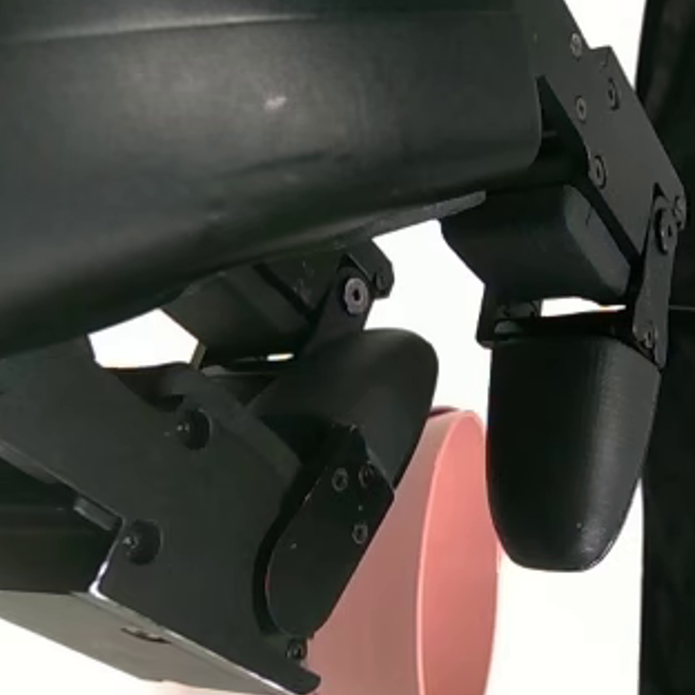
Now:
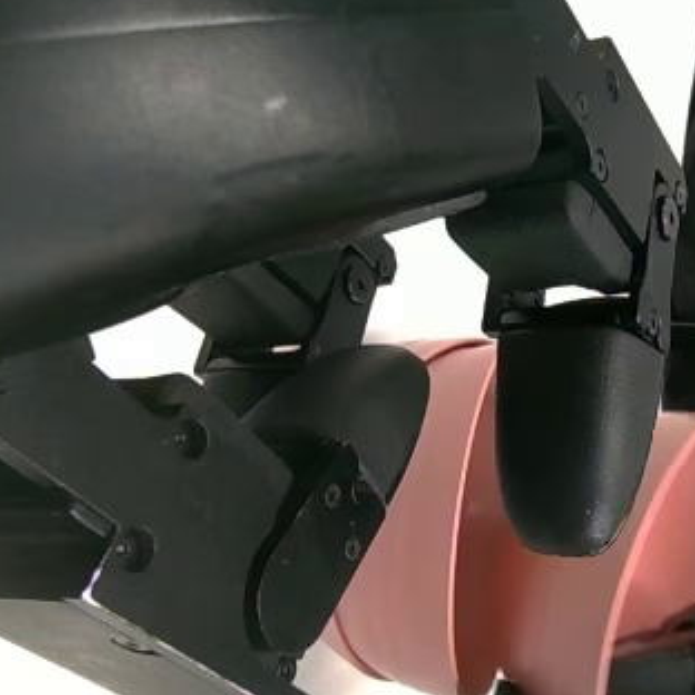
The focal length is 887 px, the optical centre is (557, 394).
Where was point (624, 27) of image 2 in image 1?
hidden
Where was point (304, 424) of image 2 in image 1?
on the gripper
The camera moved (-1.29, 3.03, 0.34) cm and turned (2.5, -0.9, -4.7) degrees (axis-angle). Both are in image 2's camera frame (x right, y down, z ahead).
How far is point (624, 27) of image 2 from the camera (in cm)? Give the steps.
Match in image 1: hidden, so can't triangulate
Estimated depth: about 47.0 cm
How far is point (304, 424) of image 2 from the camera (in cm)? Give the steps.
Match in image 1: it moves with the camera, so can't triangulate
Estimated depth: about 11.1 cm
